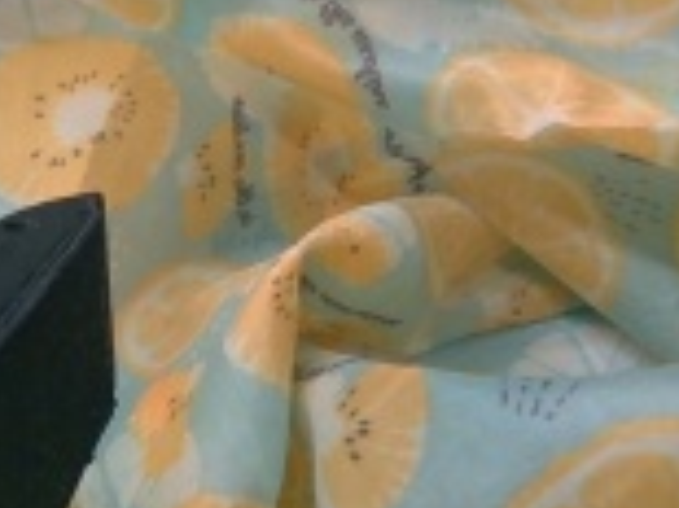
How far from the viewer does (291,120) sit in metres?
0.220

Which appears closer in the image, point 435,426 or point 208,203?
point 435,426

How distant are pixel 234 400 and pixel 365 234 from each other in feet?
0.152

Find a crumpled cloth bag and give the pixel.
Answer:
[562,63]

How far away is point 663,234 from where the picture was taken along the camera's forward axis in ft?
0.653

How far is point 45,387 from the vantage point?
81 millimetres

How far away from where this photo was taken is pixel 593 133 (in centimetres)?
18.5

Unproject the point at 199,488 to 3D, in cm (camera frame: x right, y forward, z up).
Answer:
(-2.2, 15.3, -3.7)

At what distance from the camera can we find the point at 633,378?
0.450 ft

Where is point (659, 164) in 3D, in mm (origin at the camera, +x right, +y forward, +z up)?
(62, 184, 18)

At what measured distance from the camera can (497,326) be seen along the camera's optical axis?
0.769 ft

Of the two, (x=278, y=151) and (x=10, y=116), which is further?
(x=278, y=151)

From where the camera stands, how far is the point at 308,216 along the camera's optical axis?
0.780 feet

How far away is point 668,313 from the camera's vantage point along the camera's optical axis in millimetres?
209

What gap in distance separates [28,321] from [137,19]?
0.447ft

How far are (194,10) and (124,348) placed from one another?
0.074 metres

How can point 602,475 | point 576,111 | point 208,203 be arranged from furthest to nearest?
1. point 208,203
2. point 576,111
3. point 602,475

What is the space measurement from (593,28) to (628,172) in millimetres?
31
